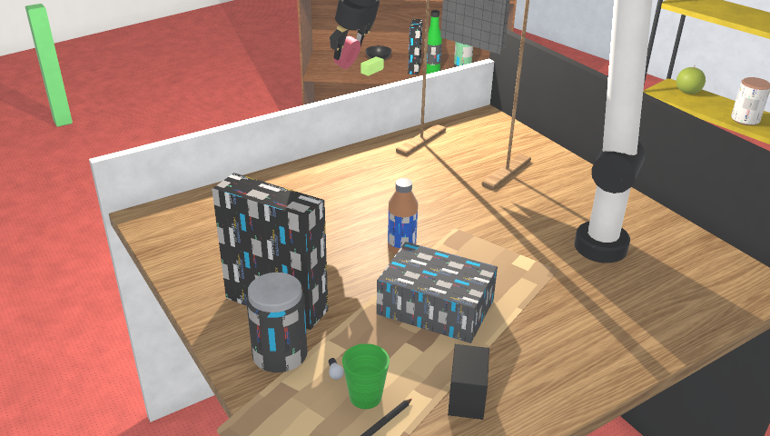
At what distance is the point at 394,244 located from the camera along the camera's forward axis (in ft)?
4.664

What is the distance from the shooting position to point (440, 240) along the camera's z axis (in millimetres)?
1469

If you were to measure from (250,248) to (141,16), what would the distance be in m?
3.345

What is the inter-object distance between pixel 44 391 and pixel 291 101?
1783 millimetres

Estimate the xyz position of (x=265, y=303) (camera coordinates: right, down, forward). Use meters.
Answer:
(-0.171, 0.123, 1.096)

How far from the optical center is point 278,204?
115.7cm

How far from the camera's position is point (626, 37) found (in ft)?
3.968

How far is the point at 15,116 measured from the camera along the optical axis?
10.531ft

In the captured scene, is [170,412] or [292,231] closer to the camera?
[292,231]

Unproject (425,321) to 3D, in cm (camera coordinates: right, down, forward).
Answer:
(6.6, 16.8, 124.7)

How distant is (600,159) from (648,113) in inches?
11.85

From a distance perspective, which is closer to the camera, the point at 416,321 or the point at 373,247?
the point at 416,321

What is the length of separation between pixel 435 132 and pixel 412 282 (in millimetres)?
659

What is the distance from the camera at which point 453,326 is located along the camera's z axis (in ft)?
4.028

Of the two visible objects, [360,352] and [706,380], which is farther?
[706,380]

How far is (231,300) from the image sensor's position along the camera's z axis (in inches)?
51.60

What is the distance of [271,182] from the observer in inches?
64.54
